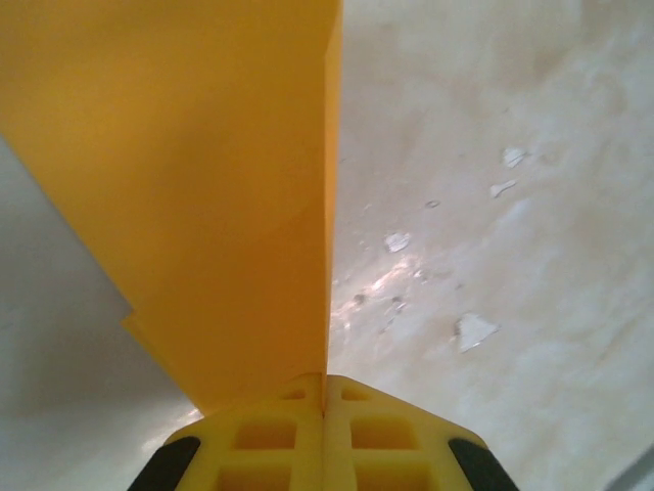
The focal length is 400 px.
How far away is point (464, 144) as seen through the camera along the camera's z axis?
0.121m

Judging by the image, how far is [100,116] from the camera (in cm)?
9.0

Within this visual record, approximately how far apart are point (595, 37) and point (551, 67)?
0.020 meters

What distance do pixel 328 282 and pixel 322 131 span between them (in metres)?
0.041

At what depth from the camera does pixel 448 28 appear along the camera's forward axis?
0.372 ft

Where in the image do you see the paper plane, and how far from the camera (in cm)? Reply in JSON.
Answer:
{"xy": [203, 184], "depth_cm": 9.9}

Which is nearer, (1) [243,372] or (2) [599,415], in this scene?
(1) [243,372]

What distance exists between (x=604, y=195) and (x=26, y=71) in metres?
0.173

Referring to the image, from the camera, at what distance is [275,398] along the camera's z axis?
79 mm

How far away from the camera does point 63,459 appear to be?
100 mm

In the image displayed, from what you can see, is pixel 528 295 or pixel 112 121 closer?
pixel 112 121

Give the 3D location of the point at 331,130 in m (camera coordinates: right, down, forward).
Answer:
(0.003, -0.032, 0.107)

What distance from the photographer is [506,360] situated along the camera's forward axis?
0.138m

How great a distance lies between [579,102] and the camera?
5.15 inches

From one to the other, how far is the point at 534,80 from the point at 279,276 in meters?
0.100

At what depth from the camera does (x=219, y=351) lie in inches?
4.22

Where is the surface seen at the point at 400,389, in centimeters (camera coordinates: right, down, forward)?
(2.5, 4.4, 12.7)

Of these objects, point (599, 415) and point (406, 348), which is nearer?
point (406, 348)
